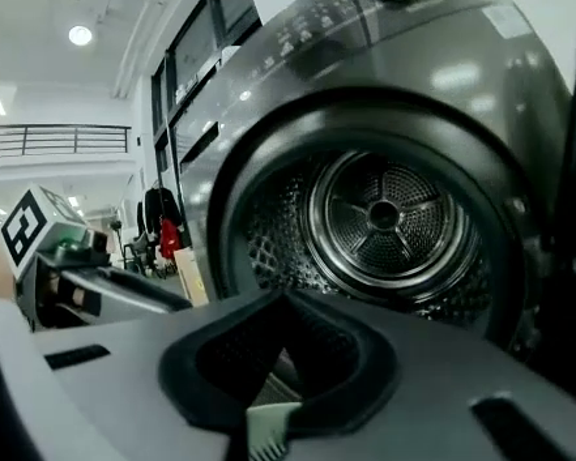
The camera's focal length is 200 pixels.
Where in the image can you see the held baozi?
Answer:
held baozi not visible
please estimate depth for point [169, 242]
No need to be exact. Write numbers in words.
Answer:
nine feet
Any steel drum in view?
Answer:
yes
